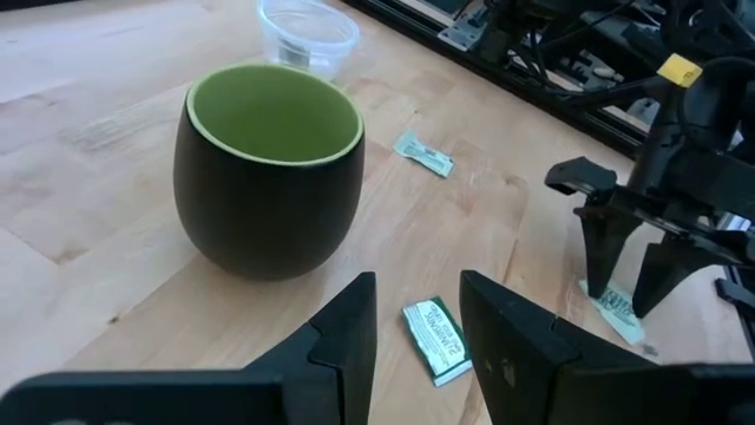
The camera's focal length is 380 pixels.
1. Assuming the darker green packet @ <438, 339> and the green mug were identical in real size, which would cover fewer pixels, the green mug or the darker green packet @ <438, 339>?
The darker green packet
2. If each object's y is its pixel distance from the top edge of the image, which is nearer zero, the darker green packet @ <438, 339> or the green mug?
The green mug
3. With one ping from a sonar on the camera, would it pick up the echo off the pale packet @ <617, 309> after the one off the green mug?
Yes
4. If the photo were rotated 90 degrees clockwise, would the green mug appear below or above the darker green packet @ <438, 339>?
Above
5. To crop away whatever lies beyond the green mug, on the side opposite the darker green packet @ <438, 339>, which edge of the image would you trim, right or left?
Left
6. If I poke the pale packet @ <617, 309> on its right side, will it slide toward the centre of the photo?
Yes
